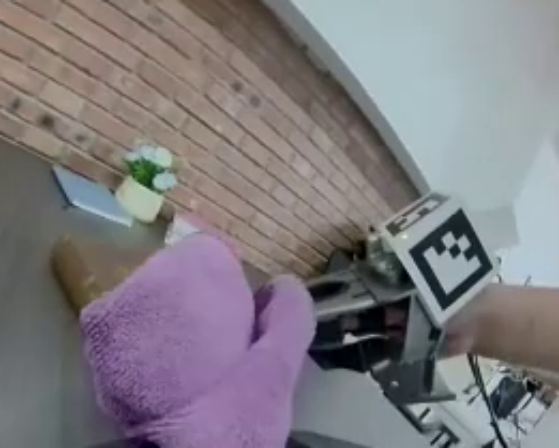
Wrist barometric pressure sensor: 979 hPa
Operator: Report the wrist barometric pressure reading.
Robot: 979 hPa
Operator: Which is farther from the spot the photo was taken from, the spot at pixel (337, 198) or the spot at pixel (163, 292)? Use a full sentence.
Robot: From the camera's viewpoint, the farther of the spot at pixel (337, 198) and the spot at pixel (163, 292) is the spot at pixel (337, 198).
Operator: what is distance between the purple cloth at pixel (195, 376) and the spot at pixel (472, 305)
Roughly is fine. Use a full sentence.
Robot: The distance from the purple cloth at pixel (195, 376) to the spot at pixel (472, 305) is 0.24 meters.
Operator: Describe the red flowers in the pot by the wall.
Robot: The flowers in the pot are white with green leaves, not red.
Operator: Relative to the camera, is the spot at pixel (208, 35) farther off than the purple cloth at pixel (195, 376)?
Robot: yes
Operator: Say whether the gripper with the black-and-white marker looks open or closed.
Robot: It looks closed on some fabric.
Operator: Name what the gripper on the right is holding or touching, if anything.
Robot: It appears to be holding a fuzzy purple cloth.
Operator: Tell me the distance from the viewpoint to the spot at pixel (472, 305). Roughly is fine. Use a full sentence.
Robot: The scene depth at the spot at pixel (472, 305) is 0.24 meters.
